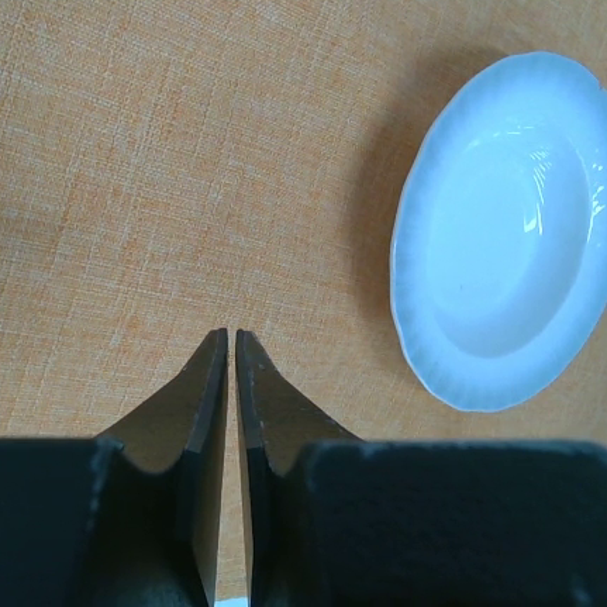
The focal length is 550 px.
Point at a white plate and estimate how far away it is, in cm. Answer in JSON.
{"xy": [514, 227], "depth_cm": 34.6}
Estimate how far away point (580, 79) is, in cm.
30.1
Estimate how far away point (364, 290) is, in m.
0.300
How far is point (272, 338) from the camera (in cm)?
27.8
